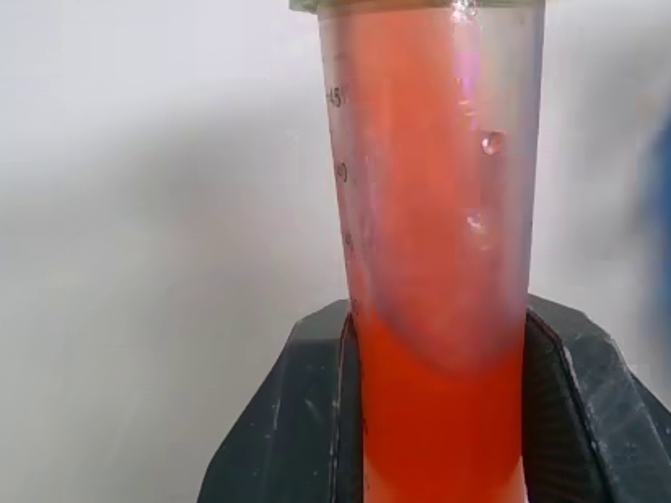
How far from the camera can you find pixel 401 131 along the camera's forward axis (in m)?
0.072

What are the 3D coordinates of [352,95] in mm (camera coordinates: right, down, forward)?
(2, -18, 74)

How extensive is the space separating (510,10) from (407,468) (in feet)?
0.192

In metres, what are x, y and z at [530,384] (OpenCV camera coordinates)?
(0.025, 0.017, 0.081)

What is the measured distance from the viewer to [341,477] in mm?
62

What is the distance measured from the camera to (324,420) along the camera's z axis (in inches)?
2.62

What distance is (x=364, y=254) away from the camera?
0.079 meters

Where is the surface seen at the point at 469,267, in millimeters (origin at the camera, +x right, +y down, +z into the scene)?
(16, 2, 75)

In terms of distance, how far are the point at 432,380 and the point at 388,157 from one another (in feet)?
0.092

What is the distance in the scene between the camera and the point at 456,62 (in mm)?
69

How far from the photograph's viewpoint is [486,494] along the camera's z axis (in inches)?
3.37

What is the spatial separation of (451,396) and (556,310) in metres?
0.018

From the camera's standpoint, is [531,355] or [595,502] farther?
[531,355]

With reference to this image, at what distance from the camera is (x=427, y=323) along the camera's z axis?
7.7 centimetres

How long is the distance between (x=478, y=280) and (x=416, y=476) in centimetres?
2.9

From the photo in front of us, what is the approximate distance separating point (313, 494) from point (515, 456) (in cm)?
3.8

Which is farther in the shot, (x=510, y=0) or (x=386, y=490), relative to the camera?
(x=386, y=490)

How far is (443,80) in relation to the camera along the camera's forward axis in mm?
69

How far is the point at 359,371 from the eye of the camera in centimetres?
8.3
